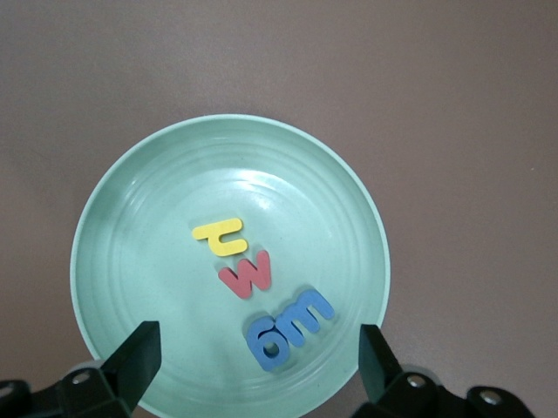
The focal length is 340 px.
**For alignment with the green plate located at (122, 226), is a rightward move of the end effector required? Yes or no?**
No

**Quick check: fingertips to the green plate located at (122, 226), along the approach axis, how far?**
Around 0.063 m

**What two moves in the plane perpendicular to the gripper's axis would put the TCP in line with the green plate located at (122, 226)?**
0.096 m left and 0.047 m up

